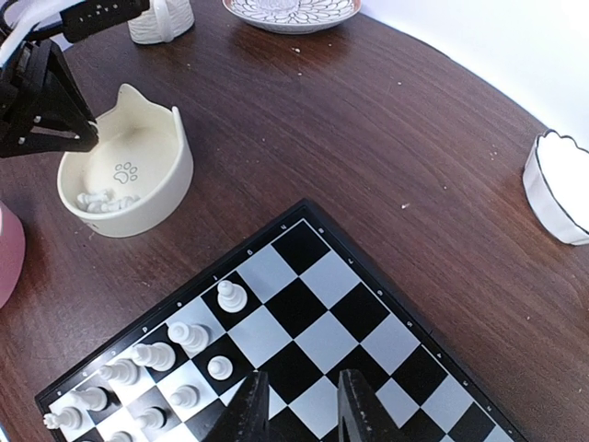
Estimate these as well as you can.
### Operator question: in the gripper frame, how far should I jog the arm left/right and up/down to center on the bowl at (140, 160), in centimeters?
Left: 15.1 centimeters / up: 3.1 centimeters

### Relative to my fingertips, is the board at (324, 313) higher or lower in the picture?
Higher

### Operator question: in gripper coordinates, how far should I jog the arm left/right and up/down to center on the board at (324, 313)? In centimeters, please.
Right: 1.5 centimeters / down: 5.4 centimeters

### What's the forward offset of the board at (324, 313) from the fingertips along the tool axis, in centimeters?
Roughly 10.0 centimeters

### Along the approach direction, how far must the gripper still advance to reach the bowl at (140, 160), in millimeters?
Roughly 201 millimeters

